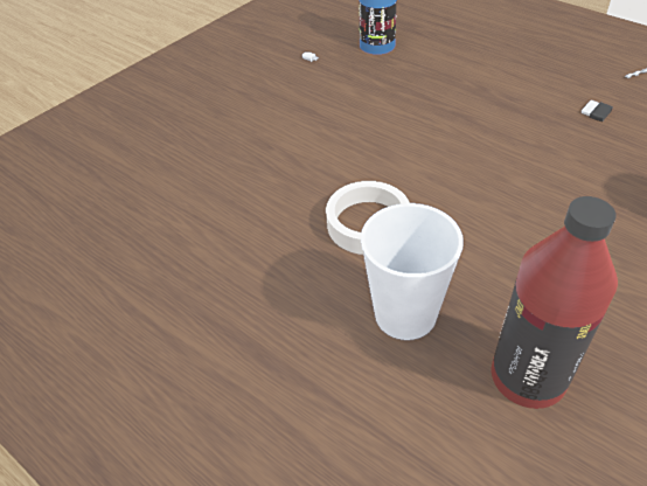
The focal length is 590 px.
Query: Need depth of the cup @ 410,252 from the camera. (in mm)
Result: 574 mm
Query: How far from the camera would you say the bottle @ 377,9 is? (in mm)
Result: 885 mm
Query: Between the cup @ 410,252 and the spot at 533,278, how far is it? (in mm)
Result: 167 mm
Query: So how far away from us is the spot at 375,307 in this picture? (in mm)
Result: 561 mm
